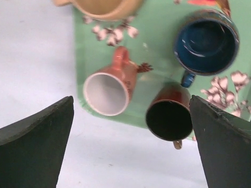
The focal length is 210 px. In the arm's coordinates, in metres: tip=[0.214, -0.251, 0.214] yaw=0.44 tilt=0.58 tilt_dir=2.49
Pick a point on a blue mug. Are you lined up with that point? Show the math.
Blue mug: at (206, 44)
Spot straight below the gripper: (170, 42)
Gap right in the picture ≈ 0.055 m
Gap up in the picture ≈ 0.000 m
Picture right, in the arm's axes = (cos(yaw), sin(yaw)) = (cos(0.44), sin(0.44)) = (0.905, 0.426)
Picture up, in the arm's axes = (-sin(yaw), cos(yaw)) = (-0.426, 0.905)
Move = gap right * picture right + gap up * picture up = 0.055 * (0.905, 0.426) + 0.000 * (-0.426, 0.905) = (0.050, 0.023) m
Target = tip + move = (0.214, -0.251) + (0.050, 0.023) = (0.264, -0.228) m
Distance to move = sqrt(0.050^2 + 0.023^2) = 0.055 m
Lined up (within 0.02 m)? 0.055 >= 0.02, so no
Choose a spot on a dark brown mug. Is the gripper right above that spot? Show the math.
Dark brown mug: at (169, 116)
Spot straight below the gripper: (170, 42)
Gap right in the picture ≈ 0.011 m
Gap up in the picture ≈ -0.107 m
Picture right, in the arm's axes = (cos(yaw), sin(yaw)) = (cos(0.44), sin(0.44)) = (0.905, 0.426)
Picture up, in the arm's axes = (-sin(yaw), cos(yaw)) = (-0.426, 0.905)
Move = gap right * picture right + gap up * picture up = 0.011 * (0.905, 0.426) + (-0.107) * (-0.426, 0.905) = (0.056, -0.092) m
Target = tip + move = (0.214, -0.251) + (0.056, -0.092) = (0.270, -0.343) m
Distance to move = sqrt(0.056^2 + (-0.092)^2) = 0.108 m
Lined up (within 0.02 m)? 0.108 >= 0.02, so no
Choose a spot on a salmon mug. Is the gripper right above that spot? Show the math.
Salmon mug: at (108, 90)
Spot straight below the gripper: (170, 42)
Gap right in the picture ≈ -0.085 m
Gap up in the picture ≈ -0.070 m
Picture right, in the arm's axes = (cos(yaw), sin(yaw)) = (cos(0.44), sin(0.44)) = (0.905, 0.426)
Picture up, in the arm's axes = (-sin(yaw), cos(yaw)) = (-0.426, 0.905)
Move = gap right * picture right + gap up * picture up = -0.085 * (0.905, 0.426) + (-0.070) * (-0.426, 0.905) = (-0.047, -0.100) m
Target = tip + move = (0.214, -0.251) + (-0.047, -0.100) = (0.167, -0.351) m
Distance to move = sqrt((-0.047)^2 + (-0.100)^2) = 0.110 m
Lined up (within 0.02 m)? 0.110 >= 0.02, so no
